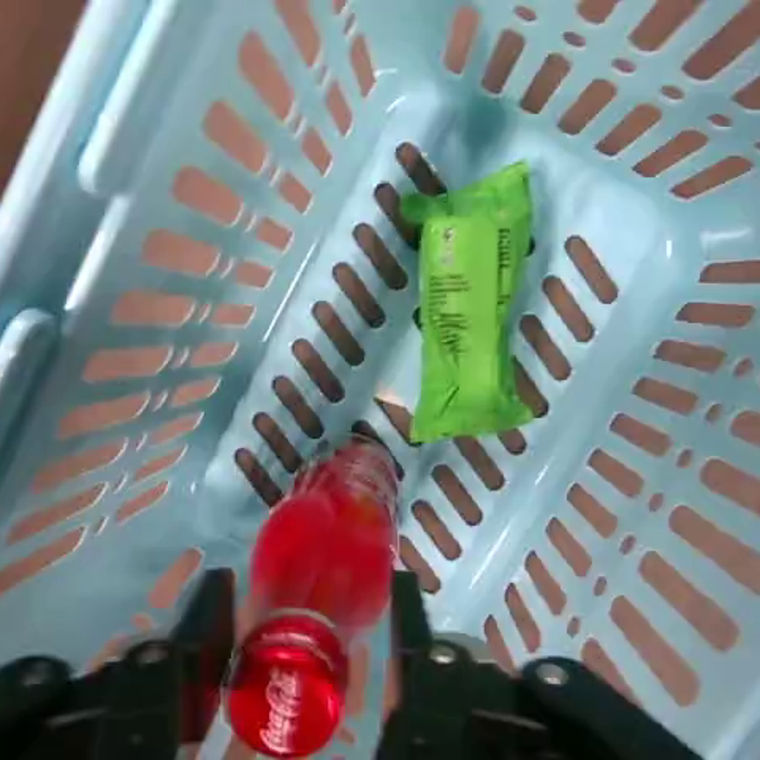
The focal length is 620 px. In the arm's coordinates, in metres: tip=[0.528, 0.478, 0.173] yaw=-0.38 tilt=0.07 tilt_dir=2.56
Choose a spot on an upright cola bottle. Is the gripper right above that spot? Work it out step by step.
Upright cola bottle: at (314, 561)
Going straight down, the gripper lands at: (313, 597)
Gap right in the image ≈ -0.001 m
Gap up in the image ≈ 0.005 m
Image right, in the arm's axes = (cos(yaw), sin(yaw)) = (cos(-0.38), sin(-0.38)) = (0.929, -0.371)
Image up, in the arm's axes = (-sin(yaw), cos(yaw)) = (0.371, 0.929)
Move = gap right × image right + gap up × image up = -0.001 × (0.929, -0.371) + 0.005 × (0.371, 0.929) = (0.001, 0.005) m
Goal = tip + move = (0.528, 0.478) + (0.001, 0.005) = (0.529, 0.483) m
Length of the move = √(0.001² + 0.005²) = 0.005 m
Lined up (within 0.02 m)? 0.005 < 0.02, so yes
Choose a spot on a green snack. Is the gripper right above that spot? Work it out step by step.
Green snack: at (469, 325)
Going straight down, the gripper lands at: (313, 597)
Gap right in the image ≈ 0.053 m
Gap up in the image ≈ 0.067 m
Image right, in the arm's axes = (cos(yaw), sin(yaw)) = (cos(-0.38), sin(-0.38)) = (0.929, -0.371)
Image up, in the arm's axes = (-sin(yaw), cos(yaw)) = (0.371, 0.929)
Move = gap right × image right + gap up × image up = 0.053 × (0.929, -0.371) + 0.067 × (0.371, 0.929) = (0.074, 0.043) m
Goal = tip + move = (0.528, 0.478) + (0.074, 0.043) = (0.602, 0.521) m
Length of the move = √(0.074² + 0.043²) = 0.086 m
Lined up (within 0.02 m)? 0.086 ≥ 0.02, so no
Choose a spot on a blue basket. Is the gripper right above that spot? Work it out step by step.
Blue basket: at (7, 414)
Going straight down, the gripper lands at: (313, 597)
Gap right in the image ≈ -0.075 m
Gap up in the image ≈ 0.048 m
Image right, in the arm's axes = (cos(yaw), sin(yaw)) = (cos(-0.38), sin(-0.38)) = (0.929, -0.371)
Image up, in the arm's axes = (-sin(yaw), cos(yaw)) = (0.371, 0.929)
Move = gap right × image right + gap up × image up = -0.075 × (0.929, -0.371) + 0.048 × (0.371, 0.929) = (-0.052, 0.072) m
Goal = tip + move = (0.528, 0.478) + (-0.052, 0.072) = (0.476, 0.550) m
Length of the move = √((-0.052)² + 0.072²) = 0.089 m
Lined up (within 0.02 m)? 0.089 ≥ 0.02, so no
